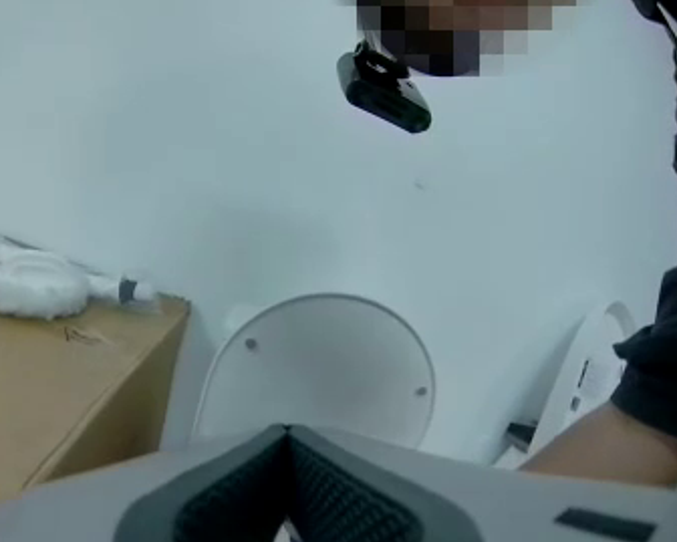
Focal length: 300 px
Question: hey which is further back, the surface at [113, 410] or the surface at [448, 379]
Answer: The surface at [448, 379]

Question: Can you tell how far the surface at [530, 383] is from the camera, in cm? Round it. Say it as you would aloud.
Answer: Eighty-one centimetres

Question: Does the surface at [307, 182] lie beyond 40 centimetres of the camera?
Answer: Yes

